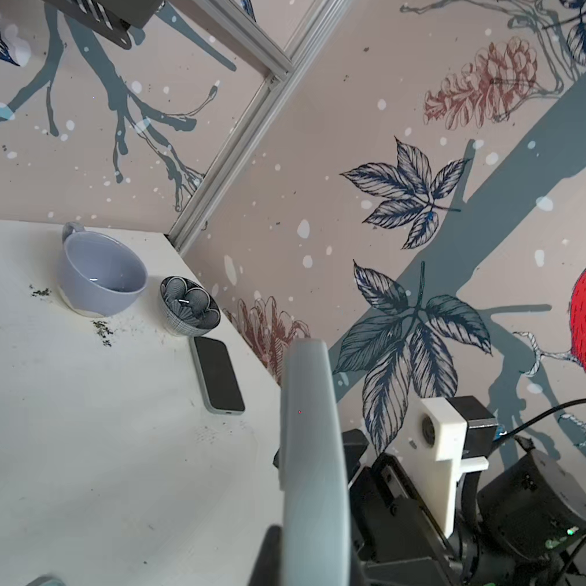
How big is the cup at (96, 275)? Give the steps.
Actual size ≈ 12.0 cm
Endpoints: (80, 314), (112, 238)
Size in pixels = √((112 - 80)² + (314 - 238)²) = 82 px
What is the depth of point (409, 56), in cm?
66.4
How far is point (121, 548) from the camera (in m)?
0.404
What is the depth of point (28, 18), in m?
0.458
